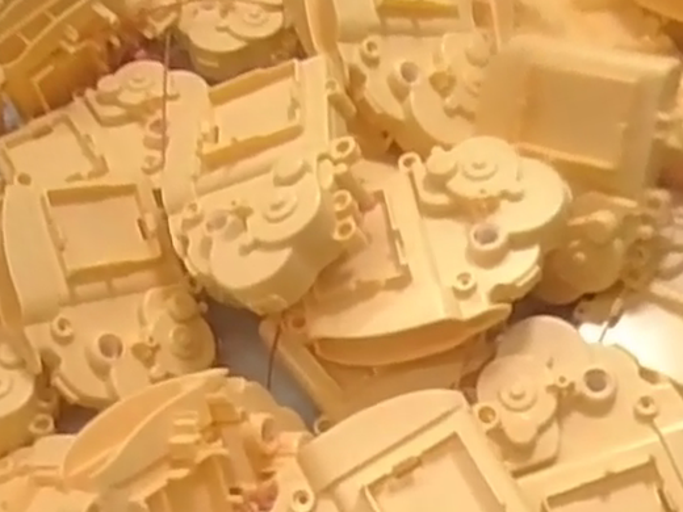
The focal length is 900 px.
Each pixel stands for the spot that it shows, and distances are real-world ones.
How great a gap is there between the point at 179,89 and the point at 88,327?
133mm

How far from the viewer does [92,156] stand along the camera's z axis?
392 mm

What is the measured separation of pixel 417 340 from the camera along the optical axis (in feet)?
1.020

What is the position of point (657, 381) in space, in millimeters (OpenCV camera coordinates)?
(111, 44, 321)

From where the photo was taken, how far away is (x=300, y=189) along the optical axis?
0.972ft

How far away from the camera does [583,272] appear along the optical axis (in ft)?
1.115

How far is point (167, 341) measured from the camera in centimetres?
33.3

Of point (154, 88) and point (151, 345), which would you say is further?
point (154, 88)

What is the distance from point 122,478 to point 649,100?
21.4 cm

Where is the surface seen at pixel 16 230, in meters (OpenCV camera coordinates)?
(-0.118, -0.009, 0.326)

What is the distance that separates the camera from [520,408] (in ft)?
1.022

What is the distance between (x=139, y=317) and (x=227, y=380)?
60mm

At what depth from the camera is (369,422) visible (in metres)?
0.274

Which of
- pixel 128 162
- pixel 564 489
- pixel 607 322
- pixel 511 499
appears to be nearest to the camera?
pixel 511 499

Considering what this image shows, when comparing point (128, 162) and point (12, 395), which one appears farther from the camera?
point (128, 162)

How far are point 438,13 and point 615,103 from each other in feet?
0.292

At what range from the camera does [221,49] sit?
433 mm

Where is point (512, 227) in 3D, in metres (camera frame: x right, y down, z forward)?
(0.059, -0.010, 0.312)

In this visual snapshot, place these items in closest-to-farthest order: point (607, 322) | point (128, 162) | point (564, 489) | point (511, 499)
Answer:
1. point (511, 499)
2. point (564, 489)
3. point (607, 322)
4. point (128, 162)

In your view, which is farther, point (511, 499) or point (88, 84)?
point (88, 84)

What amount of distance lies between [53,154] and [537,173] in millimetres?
219

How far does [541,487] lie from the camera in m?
0.305
